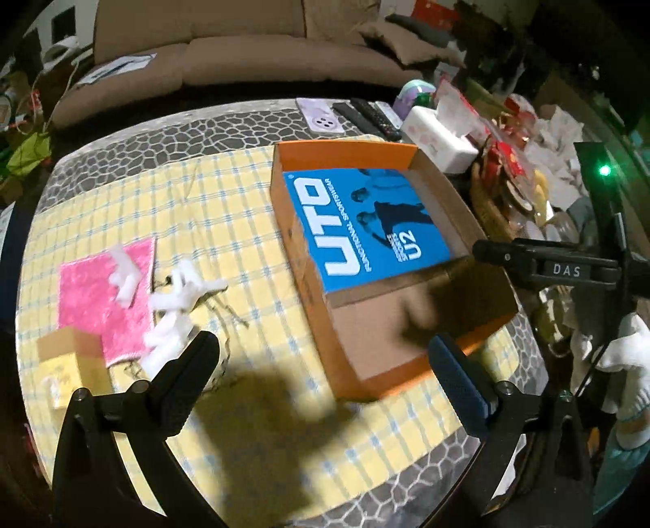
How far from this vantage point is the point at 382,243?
27.9 cm

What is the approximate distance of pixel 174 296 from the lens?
22.2 cm

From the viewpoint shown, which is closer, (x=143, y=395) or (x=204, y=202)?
(x=143, y=395)

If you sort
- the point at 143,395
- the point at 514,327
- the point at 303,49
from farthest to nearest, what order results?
the point at 303,49, the point at 514,327, the point at 143,395

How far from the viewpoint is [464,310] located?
1.105ft

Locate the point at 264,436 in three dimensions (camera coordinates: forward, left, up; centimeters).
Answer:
(20.5, 6.0, -17.7)

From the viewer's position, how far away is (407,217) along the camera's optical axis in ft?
1.016

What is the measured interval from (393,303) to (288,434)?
205 mm

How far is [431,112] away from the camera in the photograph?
0.479 metres

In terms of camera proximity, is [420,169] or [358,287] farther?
[420,169]

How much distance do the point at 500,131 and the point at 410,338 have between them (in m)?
0.403

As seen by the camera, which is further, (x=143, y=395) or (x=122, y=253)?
(x=122, y=253)

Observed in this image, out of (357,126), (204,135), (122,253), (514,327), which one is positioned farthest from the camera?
(357,126)

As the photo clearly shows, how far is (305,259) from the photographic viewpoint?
0.754 ft

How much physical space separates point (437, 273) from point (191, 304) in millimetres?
322

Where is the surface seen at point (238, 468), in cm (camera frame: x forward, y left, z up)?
(17.9, 8.6, -21.0)

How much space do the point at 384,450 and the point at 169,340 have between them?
0.257 metres

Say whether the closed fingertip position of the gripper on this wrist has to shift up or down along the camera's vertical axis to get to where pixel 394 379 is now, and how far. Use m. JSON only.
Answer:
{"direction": "down", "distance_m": 0.072}

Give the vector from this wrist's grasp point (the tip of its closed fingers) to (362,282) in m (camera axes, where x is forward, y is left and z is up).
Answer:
(0.119, -0.039, 0.014)

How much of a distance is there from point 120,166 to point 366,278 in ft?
1.508

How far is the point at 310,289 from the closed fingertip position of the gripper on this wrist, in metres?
0.104

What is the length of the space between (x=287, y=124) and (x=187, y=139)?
20.6 centimetres

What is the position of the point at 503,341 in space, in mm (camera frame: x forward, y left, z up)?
(329, -305, -134)

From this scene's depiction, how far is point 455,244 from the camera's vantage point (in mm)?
317

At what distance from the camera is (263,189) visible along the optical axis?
35.9cm

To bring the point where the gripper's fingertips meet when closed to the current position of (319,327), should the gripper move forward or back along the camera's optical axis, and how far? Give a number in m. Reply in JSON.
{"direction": "forward", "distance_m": 0.102}

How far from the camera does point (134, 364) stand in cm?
20.0
